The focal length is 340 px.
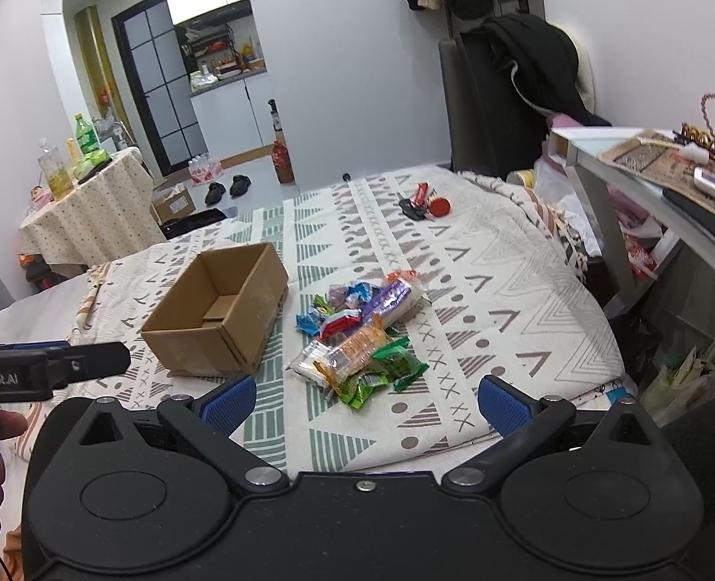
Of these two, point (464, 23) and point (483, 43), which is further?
point (464, 23)

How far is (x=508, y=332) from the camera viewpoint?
41.2 cm

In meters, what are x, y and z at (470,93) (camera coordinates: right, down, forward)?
(0.282, -0.500, 0.743)

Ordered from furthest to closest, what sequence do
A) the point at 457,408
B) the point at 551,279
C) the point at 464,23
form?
the point at 464,23 > the point at 551,279 > the point at 457,408

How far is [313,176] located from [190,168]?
1.364 metres

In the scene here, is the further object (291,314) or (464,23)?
(464,23)

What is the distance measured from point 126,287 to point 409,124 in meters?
1.531

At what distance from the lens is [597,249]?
53.2 centimetres

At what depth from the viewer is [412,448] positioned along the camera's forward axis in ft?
1.079

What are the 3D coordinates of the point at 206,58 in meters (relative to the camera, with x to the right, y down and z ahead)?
(-1.386, -2.114, 2.411)

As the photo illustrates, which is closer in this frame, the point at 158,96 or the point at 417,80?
the point at 417,80

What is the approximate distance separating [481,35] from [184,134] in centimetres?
317.1

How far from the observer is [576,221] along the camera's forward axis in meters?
0.567

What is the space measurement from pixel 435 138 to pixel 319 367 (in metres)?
1.688

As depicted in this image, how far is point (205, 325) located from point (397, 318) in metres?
0.327

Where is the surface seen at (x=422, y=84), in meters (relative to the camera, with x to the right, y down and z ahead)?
(0.325, -1.055, 1.520)

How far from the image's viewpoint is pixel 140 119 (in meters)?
2.641

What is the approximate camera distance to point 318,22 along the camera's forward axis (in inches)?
49.82

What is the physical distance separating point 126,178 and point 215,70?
207.2cm

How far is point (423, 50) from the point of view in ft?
4.595

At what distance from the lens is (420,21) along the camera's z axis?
129.2cm

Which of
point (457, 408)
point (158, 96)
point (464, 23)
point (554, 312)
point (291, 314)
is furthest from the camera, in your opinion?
point (158, 96)

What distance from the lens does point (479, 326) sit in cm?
43.3
